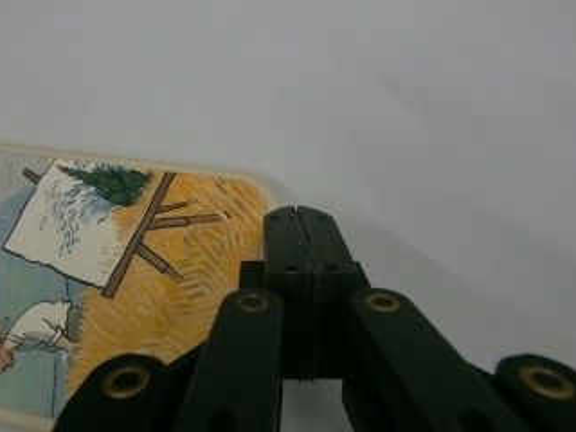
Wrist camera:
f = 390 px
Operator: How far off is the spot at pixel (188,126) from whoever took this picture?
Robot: 14.2 cm
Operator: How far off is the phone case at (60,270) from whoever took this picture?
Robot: 11.1 cm
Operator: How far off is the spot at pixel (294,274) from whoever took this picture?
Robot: 7.6 cm
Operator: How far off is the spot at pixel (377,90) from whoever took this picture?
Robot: 14.8 cm
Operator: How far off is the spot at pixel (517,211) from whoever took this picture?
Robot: 12.8 cm
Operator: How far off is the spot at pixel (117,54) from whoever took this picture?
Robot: 15.8 cm
